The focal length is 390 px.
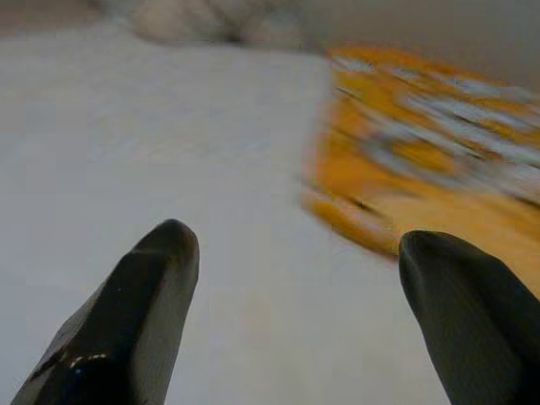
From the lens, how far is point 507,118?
0.843m

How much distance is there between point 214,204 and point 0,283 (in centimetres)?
18.2

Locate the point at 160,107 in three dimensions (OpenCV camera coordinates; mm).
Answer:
(-172, -148, 609)

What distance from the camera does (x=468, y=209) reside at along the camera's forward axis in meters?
0.374

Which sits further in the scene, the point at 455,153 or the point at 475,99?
the point at 475,99

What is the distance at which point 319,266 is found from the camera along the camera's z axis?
0.314m

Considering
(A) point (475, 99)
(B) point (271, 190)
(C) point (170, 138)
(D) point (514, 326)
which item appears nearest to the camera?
(D) point (514, 326)

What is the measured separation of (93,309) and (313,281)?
24.6cm

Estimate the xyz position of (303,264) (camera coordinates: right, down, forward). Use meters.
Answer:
(0.027, 0.050, 0.316)

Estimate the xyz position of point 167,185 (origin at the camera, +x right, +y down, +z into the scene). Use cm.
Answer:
(-10.6, -1.7, 40.2)

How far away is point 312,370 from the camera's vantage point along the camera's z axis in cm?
23.6

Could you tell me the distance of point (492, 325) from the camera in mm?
64

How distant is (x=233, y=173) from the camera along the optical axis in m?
0.444

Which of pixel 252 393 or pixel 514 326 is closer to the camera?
pixel 514 326

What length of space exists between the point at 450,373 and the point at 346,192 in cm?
34.9

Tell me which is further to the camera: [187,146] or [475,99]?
[475,99]

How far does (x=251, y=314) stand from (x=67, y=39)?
944 millimetres

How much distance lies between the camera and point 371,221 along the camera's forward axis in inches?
14.42

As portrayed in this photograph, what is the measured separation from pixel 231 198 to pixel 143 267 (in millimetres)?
323

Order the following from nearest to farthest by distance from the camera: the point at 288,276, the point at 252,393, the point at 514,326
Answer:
1. the point at 514,326
2. the point at 252,393
3. the point at 288,276

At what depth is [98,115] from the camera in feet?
1.787

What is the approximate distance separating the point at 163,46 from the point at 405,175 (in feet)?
2.562

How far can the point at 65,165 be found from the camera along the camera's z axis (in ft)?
1.343
